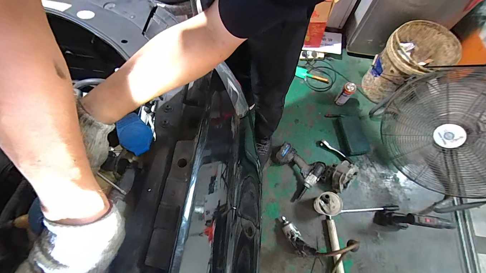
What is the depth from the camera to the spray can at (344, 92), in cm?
124.1
